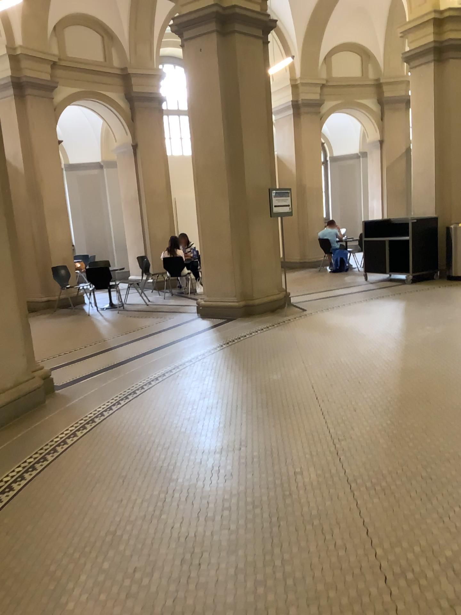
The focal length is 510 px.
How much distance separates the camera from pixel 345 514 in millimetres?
2475

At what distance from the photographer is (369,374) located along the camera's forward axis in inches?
177

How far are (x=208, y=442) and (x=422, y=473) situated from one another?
1331 mm

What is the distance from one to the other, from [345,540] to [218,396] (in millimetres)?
2081

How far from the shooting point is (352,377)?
446 centimetres

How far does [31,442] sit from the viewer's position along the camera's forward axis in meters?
3.62

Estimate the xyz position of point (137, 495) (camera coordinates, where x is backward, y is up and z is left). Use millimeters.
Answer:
(-2797, -1030, 515)

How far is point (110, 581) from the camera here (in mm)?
2135

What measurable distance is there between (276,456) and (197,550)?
0.94 meters

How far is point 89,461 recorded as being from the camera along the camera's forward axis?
324cm

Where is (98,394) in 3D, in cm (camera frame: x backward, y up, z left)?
(-451, -78, 117)

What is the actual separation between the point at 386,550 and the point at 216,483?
1.01m

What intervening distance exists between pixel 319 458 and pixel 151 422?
52.5 inches

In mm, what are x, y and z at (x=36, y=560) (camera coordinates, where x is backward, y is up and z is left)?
(-2311, -1143, 879)

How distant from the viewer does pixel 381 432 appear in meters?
3.33

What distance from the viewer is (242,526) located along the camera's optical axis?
245 cm

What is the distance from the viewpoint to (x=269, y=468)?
117 inches
